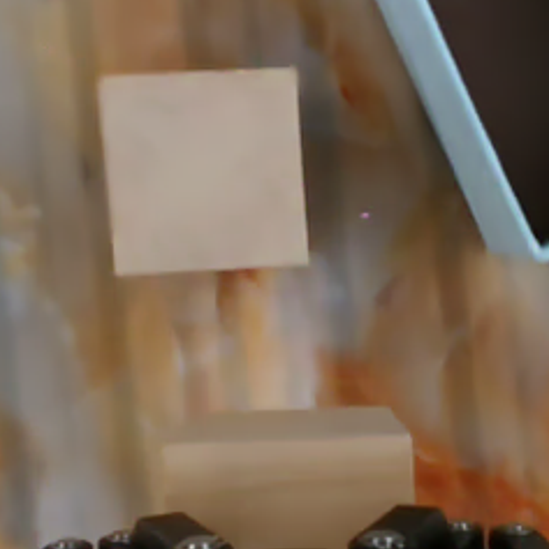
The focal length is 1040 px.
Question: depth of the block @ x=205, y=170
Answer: The camera is 30.5cm from the block @ x=205, y=170.

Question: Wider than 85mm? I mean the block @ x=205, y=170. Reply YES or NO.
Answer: NO

